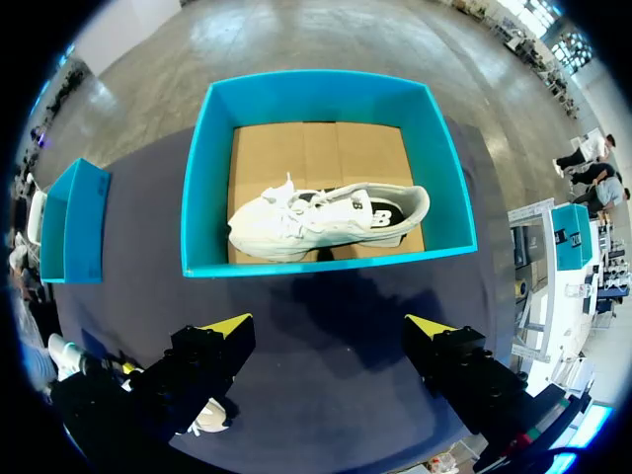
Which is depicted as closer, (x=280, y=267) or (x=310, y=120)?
(x=280, y=267)

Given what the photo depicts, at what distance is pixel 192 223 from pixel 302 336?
0.811 feet

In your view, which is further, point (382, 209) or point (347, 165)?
point (347, 165)

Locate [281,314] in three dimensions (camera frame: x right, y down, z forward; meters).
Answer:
(-0.080, 0.120, 0.328)

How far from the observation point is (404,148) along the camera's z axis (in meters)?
0.387

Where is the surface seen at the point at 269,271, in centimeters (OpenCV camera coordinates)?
(-6.1, 2.8, 20.1)

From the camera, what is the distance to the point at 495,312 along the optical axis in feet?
1.240

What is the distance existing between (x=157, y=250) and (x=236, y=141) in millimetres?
271

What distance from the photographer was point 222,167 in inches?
12.07

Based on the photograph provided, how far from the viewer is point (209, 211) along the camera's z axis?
0.262 m

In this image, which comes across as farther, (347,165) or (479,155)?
(479,155)

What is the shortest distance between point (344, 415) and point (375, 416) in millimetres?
71

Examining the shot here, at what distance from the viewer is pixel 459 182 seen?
0.247m

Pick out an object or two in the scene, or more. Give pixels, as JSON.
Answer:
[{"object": "teal shoebox", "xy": [326, 261]}]

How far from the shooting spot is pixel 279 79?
0.245 meters

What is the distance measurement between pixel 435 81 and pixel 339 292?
2.063 m

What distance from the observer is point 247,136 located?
35.0 centimetres

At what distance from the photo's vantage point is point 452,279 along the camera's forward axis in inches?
14.58
